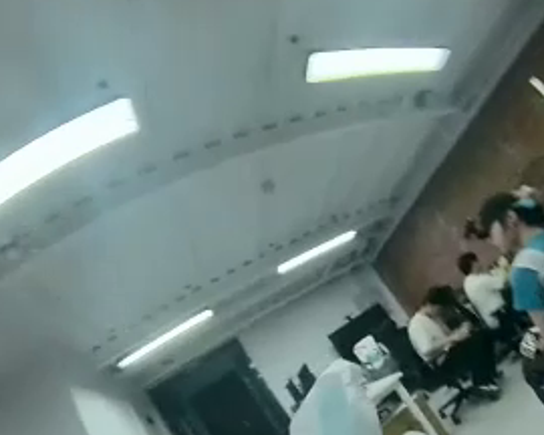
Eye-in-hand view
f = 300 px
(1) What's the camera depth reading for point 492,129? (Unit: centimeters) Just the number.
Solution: 291
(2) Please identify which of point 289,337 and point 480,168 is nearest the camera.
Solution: point 480,168
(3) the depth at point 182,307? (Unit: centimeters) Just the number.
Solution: 374
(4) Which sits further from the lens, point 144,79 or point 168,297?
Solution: point 168,297
